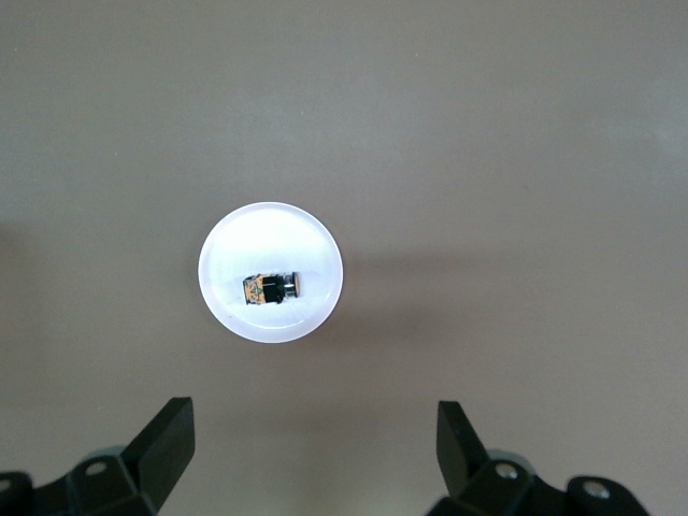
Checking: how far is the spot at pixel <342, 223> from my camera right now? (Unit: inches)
I'd say 21.5 inches.
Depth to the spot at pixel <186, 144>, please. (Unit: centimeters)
Approximately 52.4 centimeters.
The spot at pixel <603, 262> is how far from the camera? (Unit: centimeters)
Depth: 56.9 centimeters.
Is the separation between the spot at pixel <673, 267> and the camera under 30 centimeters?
Nope.
